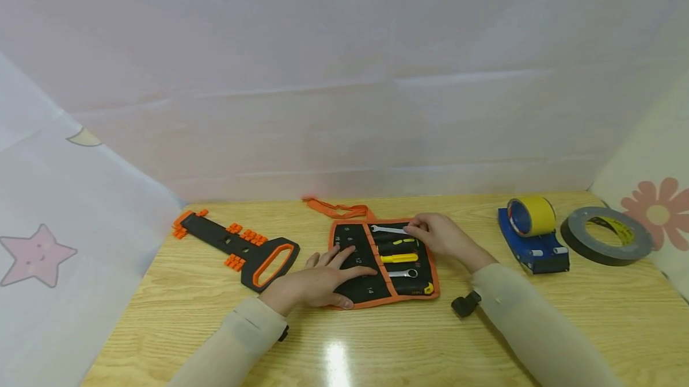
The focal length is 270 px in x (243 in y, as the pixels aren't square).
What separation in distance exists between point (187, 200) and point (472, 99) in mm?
646

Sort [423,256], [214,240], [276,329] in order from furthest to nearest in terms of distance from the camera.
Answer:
[214,240], [423,256], [276,329]

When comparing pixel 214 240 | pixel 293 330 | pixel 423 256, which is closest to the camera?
pixel 293 330

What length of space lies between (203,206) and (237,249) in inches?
7.36

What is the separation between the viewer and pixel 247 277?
528mm

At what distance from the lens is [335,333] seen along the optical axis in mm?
453

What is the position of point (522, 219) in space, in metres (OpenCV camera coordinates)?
(0.350, 0.058, 0.536)

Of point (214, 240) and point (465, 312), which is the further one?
point (214, 240)

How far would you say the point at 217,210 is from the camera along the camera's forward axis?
26.45 inches

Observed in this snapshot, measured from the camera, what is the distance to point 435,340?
0.434 m

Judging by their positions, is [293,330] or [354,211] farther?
[354,211]

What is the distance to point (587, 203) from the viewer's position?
23.50 inches

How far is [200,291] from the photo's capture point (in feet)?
1.719

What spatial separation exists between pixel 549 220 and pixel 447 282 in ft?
0.731

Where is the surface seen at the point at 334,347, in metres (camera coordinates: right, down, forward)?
(-0.016, 0.274, 0.435)

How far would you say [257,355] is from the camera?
36.0cm

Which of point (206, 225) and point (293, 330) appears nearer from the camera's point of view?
point (293, 330)

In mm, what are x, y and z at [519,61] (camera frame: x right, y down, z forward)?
(244, -204, 383)

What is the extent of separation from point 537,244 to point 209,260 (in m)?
0.662

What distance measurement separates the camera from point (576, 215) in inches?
21.78

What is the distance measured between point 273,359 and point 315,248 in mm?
222

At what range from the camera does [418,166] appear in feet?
1.860

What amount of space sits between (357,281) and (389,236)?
0.121 metres
